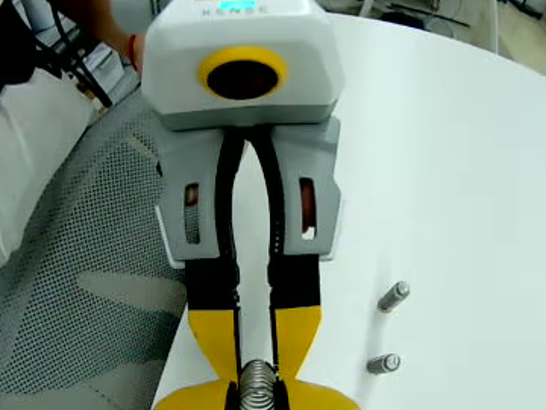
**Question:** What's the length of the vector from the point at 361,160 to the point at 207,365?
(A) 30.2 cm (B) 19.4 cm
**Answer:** A

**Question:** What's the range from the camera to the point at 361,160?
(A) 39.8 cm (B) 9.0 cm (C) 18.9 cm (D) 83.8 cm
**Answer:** A

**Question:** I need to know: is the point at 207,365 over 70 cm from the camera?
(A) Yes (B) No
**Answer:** B

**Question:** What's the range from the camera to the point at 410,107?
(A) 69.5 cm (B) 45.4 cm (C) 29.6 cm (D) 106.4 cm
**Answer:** B

